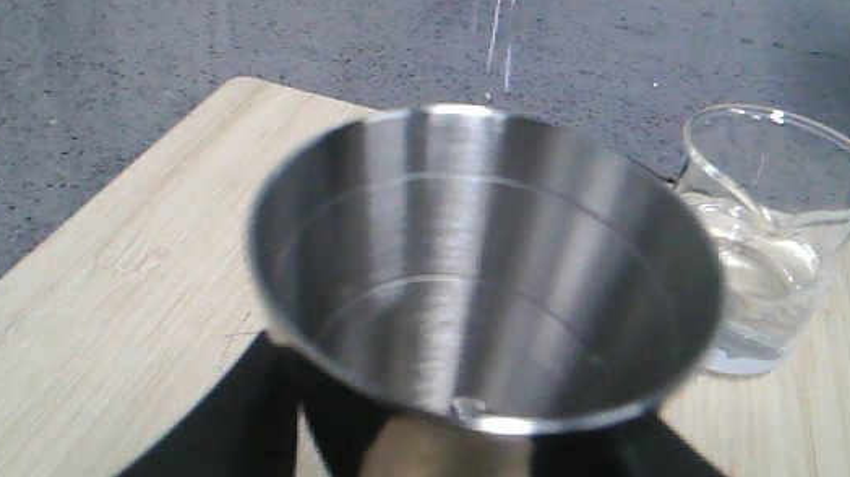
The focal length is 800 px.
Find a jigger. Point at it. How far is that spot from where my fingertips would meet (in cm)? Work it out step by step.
Where the fingertips would meet: at (418, 386), depth: about 11.6 cm
Jigger: at (493, 292), depth: about 10.7 cm
Ahead = object depth - fingertip depth = 10.7 - 11.6 = -0.9 cm
Right of the fingertips: about 1.0 cm
Down from the fingertips: about -1.5 cm
Total distance = sqrt(ahead^2 + right^2 + down^2) = sqrt((-0.9)^2 + 1.0^2 + (-1.5)^2) = 2.0 cm
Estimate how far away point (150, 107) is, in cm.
33.7
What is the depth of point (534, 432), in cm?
7.0
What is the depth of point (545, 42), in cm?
44.2
